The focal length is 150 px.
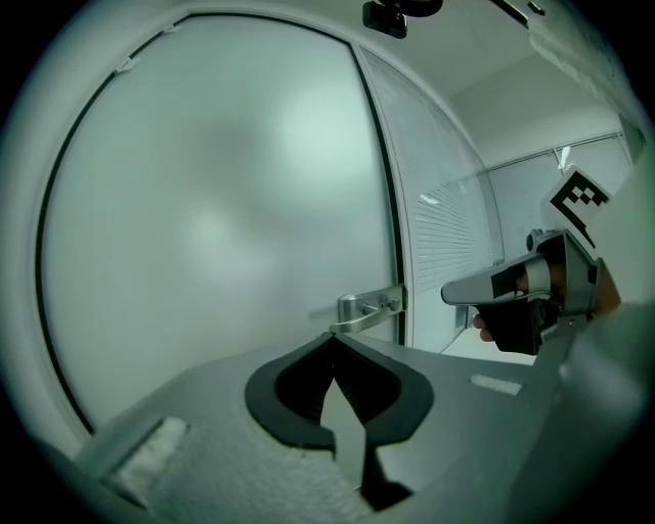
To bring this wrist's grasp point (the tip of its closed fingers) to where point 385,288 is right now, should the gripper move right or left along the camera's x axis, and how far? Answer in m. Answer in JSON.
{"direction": "right", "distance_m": 0.118}

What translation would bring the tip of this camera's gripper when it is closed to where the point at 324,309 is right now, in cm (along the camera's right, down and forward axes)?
(-1.7, 4.0, 17.8)

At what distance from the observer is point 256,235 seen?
239mm

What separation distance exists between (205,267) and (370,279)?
0.323m

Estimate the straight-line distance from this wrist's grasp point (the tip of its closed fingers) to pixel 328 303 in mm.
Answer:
185

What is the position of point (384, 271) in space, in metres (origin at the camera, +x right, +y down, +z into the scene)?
(0.135, 0.027, 0.368)

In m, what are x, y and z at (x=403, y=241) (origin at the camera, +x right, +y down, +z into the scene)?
(0.191, -0.051, 0.373)

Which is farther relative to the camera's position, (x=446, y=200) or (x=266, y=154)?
(x=446, y=200)

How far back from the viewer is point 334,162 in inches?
12.56

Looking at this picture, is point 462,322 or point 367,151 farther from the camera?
point 462,322

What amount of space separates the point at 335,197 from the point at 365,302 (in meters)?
0.230

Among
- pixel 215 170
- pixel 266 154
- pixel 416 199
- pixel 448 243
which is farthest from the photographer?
pixel 448 243

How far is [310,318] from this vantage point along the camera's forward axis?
274 mm

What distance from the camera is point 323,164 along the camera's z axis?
0.306 m

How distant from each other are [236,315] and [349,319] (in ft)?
0.660

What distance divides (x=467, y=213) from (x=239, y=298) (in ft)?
3.715

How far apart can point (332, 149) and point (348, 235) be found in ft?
0.696

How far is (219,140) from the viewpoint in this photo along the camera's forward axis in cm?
20.7

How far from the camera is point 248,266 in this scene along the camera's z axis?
0.231m

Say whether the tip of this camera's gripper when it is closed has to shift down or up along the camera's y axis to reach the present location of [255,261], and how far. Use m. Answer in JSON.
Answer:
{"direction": "up", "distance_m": 0.052}

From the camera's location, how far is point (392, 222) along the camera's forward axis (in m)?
0.394

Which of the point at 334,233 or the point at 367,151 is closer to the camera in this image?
the point at 334,233

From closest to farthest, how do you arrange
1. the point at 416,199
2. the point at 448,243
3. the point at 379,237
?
1. the point at 379,237
2. the point at 416,199
3. the point at 448,243

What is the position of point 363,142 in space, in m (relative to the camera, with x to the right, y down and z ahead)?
(0.097, -0.336, 0.371)

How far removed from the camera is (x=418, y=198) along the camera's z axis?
1.461 ft

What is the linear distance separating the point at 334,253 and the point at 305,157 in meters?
0.213

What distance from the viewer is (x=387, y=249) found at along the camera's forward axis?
1.239ft
